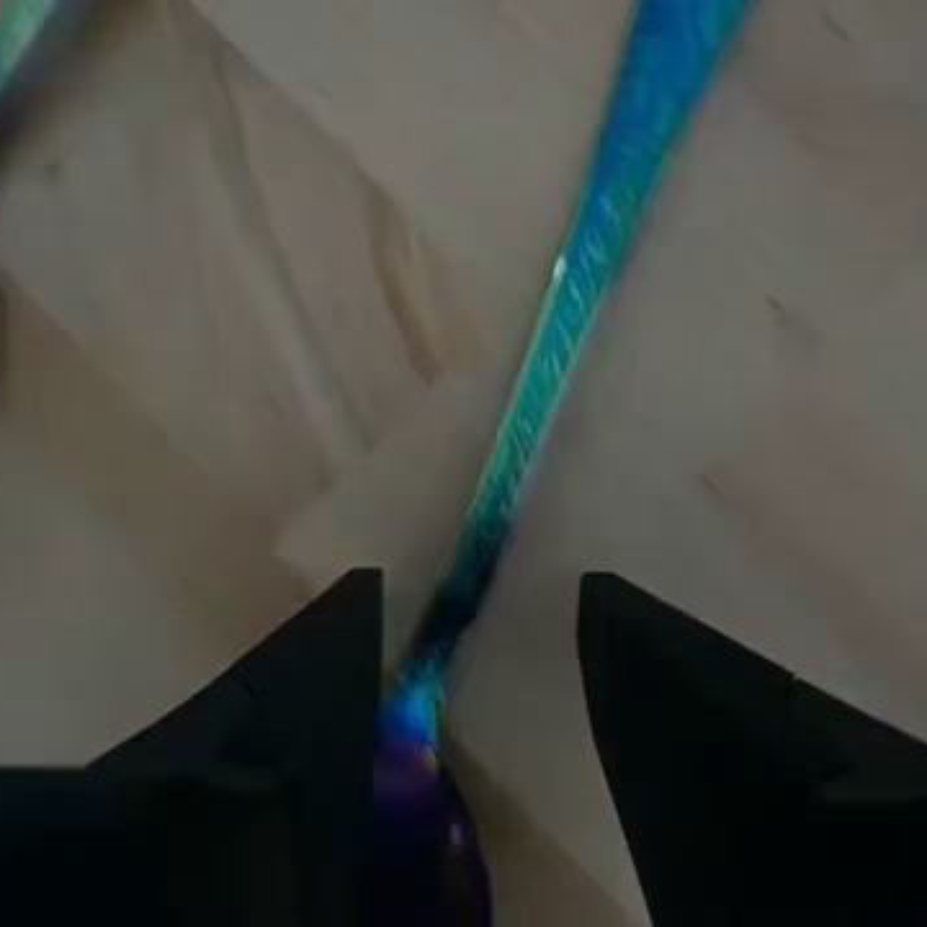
<question>What is the fingertip distance to the iridescent spoon seen at <428, 884>?</question>
<answer>roughly 0.035 metres</answer>
